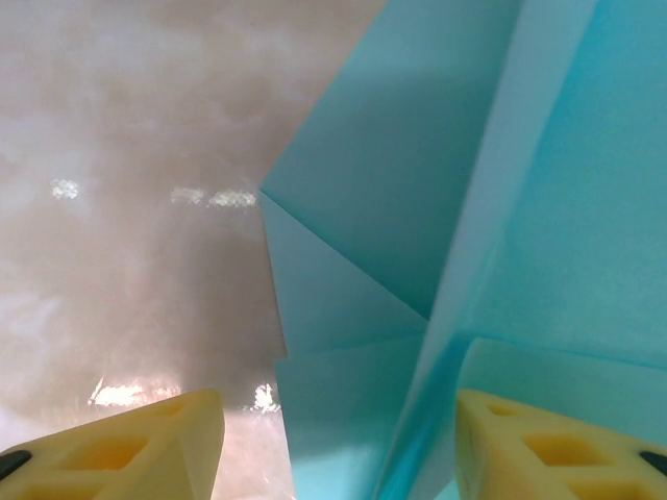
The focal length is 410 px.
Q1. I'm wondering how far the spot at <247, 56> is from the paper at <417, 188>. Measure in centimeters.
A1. 5.2 cm.

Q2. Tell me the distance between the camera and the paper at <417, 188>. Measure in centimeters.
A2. 10.3 cm.

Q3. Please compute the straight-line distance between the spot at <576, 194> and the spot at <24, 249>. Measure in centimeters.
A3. 13.9 cm.

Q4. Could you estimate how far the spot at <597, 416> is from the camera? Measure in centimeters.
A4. 10.3 cm.

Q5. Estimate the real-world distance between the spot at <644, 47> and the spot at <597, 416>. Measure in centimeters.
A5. 9.1 cm.

